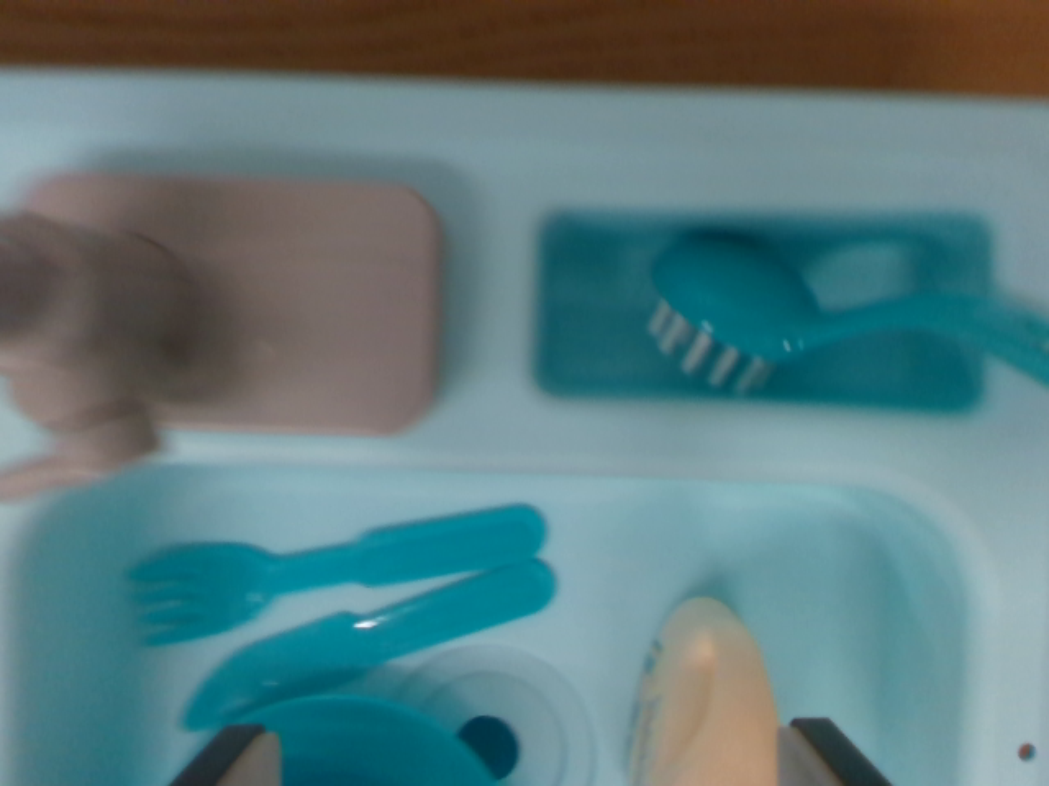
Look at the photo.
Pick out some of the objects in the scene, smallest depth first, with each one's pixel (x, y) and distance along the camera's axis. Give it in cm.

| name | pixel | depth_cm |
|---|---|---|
| taupe toy faucet | [133, 307] | 16.8 |
| beige plastic bottle | [707, 713] | 20.6 |
| teal scrub brush | [736, 310] | 21.0 |
| light blue toy sink | [889, 569] | 24.9 |
| teal bowl | [326, 739] | 26.3 |
| teal toy fork | [187, 591] | 26.6 |
| teal toy knife | [328, 652] | 27.0 |

